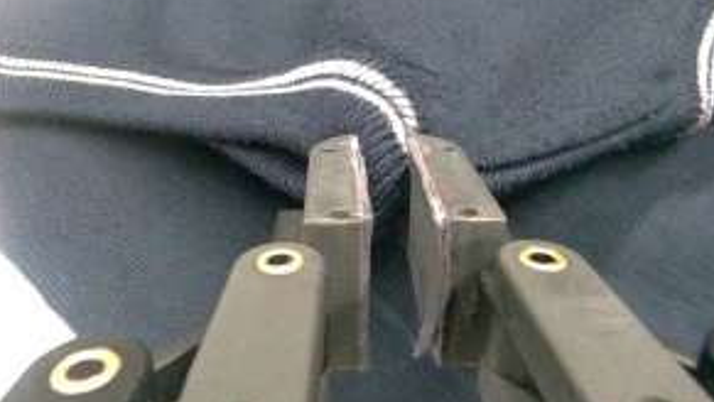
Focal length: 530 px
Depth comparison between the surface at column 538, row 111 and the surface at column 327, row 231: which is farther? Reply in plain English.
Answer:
the surface at column 538, row 111
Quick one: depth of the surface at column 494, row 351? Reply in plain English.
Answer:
Estimated at 85mm.
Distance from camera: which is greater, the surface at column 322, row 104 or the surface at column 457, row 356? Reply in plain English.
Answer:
That's the surface at column 322, row 104.
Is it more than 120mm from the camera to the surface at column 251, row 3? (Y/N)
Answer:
Y
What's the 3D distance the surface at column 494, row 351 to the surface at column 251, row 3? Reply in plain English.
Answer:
Looks like 161mm.
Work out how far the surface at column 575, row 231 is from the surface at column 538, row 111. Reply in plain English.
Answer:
Close to 41mm.
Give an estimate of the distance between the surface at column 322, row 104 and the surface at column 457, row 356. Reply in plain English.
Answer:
Around 90mm.
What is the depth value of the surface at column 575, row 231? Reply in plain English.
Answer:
Maybe 175mm.
